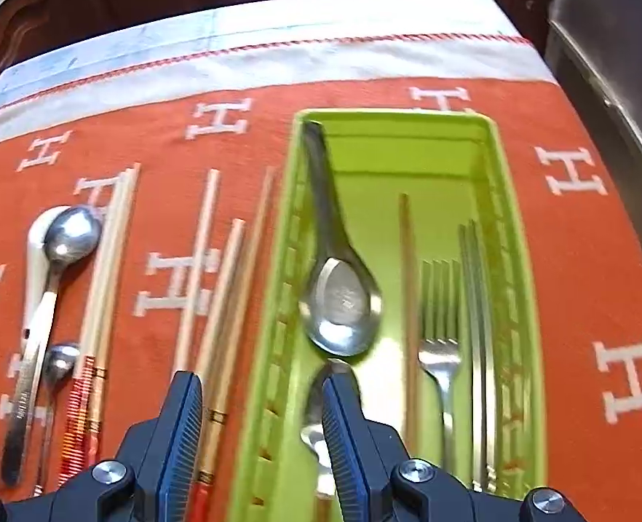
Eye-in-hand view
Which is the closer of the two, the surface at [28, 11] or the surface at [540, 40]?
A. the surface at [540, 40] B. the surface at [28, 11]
B
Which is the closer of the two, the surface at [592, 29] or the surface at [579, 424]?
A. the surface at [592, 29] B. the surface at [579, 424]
B
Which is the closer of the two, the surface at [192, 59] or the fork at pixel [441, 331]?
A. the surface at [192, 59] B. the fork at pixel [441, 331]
B
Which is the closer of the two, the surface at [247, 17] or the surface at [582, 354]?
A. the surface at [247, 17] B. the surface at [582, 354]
B
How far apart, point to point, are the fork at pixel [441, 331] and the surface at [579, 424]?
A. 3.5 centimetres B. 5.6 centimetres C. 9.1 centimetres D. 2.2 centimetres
C
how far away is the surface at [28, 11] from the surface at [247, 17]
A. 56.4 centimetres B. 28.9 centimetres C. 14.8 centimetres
A
